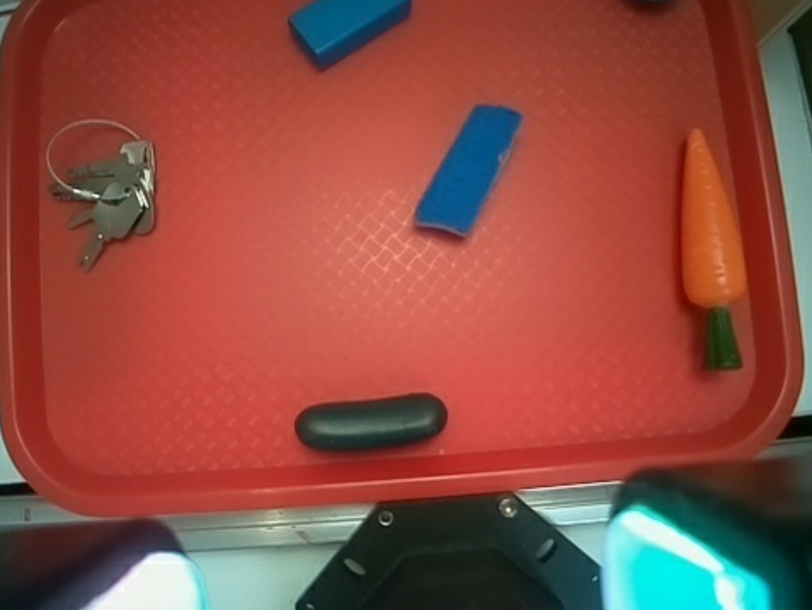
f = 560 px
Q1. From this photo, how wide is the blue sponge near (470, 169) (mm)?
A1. 29 mm

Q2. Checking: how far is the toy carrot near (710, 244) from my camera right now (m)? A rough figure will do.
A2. 0.27 m

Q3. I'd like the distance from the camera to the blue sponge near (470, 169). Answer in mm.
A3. 284 mm

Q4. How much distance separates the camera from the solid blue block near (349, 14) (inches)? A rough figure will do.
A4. 11 in

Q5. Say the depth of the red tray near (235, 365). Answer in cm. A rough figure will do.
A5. 29 cm

